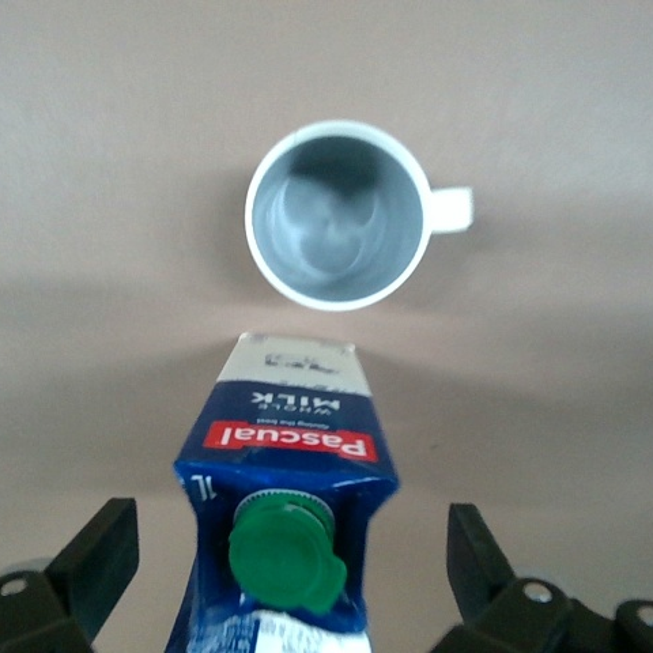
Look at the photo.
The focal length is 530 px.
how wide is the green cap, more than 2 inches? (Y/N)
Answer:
N
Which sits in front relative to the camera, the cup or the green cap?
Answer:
the green cap
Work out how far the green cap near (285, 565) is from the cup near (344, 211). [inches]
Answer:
8.7 inches
